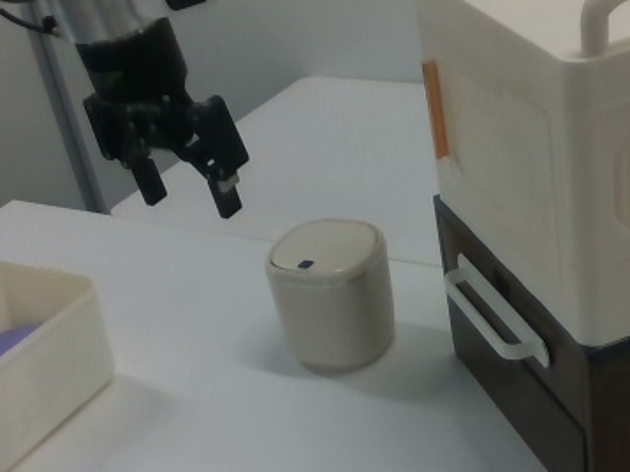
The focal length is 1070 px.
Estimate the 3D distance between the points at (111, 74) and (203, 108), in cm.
7.3
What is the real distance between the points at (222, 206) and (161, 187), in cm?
9.5
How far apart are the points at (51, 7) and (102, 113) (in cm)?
12.2
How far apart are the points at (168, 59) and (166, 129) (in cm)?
5.7
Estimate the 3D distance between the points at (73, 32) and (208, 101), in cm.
11.0
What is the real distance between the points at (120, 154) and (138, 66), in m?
0.130
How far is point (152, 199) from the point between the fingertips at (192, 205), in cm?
4.4
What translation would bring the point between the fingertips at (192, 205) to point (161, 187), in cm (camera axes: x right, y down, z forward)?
-3.3, -1.8, 2.3
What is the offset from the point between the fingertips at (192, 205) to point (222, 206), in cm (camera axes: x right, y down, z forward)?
3.4, 0.6, -3.9
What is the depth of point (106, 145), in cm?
92.4
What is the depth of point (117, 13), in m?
0.789
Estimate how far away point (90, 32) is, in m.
0.794
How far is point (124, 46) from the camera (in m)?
0.815
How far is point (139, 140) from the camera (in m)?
0.895
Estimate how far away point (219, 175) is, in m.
0.874
